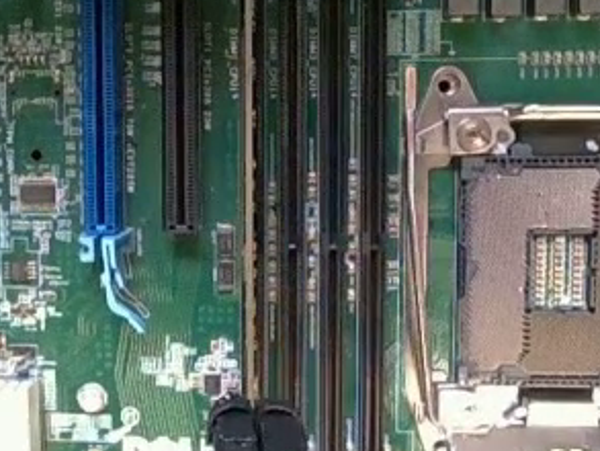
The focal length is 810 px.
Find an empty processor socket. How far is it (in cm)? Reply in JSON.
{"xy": [555, 267], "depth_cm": 20.4}
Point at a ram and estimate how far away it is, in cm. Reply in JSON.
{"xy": [252, 167], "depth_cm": 20.9}
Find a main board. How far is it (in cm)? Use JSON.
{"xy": [23, 105], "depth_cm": 21.7}
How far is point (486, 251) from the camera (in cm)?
20.5
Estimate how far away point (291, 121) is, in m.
0.207
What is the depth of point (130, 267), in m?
0.217
